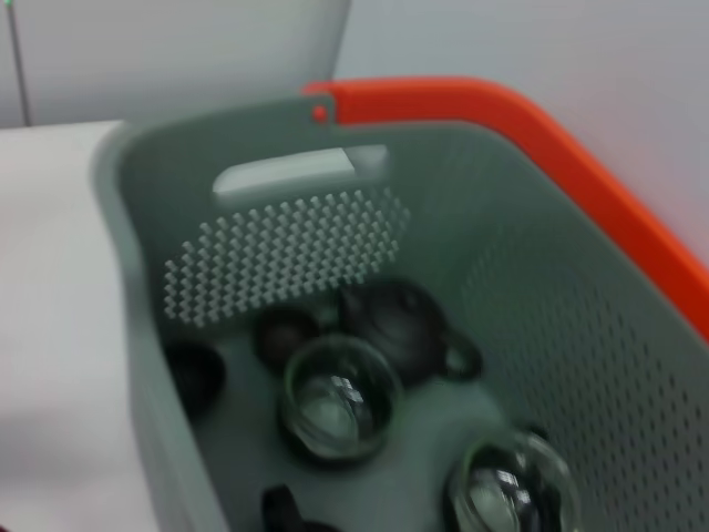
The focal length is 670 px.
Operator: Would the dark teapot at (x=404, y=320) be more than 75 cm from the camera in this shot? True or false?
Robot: false
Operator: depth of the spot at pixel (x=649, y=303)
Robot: 36.4 cm
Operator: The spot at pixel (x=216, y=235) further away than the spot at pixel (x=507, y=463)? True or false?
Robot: false
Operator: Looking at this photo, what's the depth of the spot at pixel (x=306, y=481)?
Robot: 41.5 cm
